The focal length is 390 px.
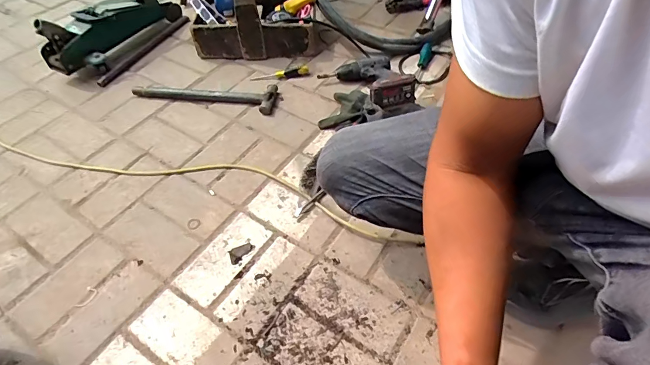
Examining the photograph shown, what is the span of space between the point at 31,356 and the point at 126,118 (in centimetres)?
57.6

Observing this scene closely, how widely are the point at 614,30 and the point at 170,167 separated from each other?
2.799 ft

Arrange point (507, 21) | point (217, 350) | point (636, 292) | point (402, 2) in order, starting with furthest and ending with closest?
point (402, 2) → point (217, 350) → point (507, 21) → point (636, 292)

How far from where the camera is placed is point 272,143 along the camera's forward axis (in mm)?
916

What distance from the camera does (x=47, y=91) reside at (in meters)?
1.10

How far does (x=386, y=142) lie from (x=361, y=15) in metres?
0.84

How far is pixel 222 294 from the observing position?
0.69 metres

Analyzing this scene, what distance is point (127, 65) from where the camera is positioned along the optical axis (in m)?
1.09

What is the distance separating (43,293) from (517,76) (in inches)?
32.26

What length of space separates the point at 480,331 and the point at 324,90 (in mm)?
785

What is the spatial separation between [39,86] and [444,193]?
1223mm

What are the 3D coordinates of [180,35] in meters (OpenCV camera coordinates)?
(-0.450, -0.457, 1.202)

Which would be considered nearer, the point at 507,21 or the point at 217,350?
the point at 507,21

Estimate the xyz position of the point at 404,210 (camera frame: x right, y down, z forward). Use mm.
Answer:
(107, 37, 516)

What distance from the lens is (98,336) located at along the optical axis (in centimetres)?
64.9

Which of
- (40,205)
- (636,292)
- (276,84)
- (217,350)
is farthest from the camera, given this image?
(276,84)

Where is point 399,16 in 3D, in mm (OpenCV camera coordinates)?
(230, -512, 1191)

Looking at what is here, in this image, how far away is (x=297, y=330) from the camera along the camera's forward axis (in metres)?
0.65

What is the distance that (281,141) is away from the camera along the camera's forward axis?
0.92 m

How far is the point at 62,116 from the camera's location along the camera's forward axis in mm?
1031

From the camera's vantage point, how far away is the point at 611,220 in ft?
1.08

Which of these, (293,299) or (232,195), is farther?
(232,195)

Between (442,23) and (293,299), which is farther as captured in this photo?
(442,23)
